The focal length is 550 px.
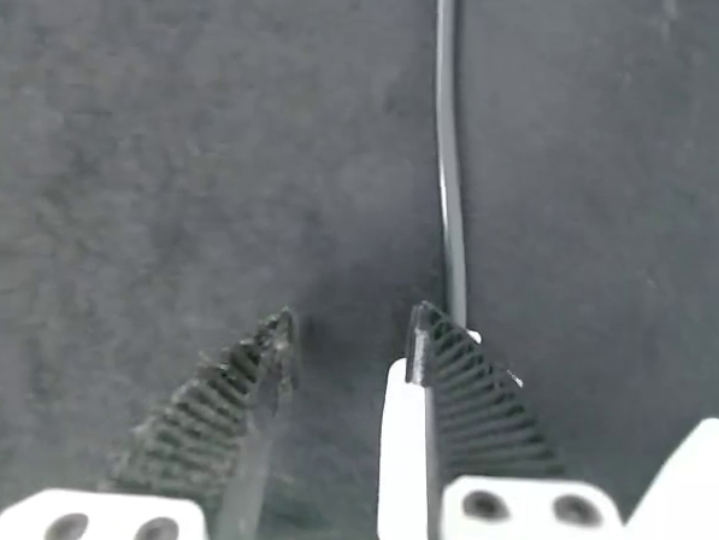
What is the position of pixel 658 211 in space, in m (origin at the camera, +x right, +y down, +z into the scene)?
(0.072, -0.014, 0.134)

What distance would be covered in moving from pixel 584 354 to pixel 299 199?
3.18 inches

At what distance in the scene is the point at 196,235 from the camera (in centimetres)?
12.2

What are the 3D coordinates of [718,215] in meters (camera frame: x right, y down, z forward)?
(0.087, -0.013, 0.136)

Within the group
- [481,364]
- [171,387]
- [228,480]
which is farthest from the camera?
[171,387]

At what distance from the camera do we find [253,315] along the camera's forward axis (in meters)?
0.128

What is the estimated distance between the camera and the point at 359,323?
0.429 feet

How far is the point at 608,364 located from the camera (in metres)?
0.141

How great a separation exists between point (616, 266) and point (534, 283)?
21 mm

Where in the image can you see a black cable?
(449, 156)

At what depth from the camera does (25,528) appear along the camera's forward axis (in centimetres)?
7.1

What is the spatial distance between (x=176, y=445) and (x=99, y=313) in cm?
4.9

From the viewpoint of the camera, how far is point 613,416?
0.472ft

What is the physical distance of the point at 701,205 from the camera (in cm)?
13.5

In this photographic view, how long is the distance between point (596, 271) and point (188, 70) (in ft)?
0.345

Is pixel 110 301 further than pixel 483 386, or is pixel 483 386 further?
pixel 110 301

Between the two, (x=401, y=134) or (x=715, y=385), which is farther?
(x=715, y=385)

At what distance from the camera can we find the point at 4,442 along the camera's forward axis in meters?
0.128
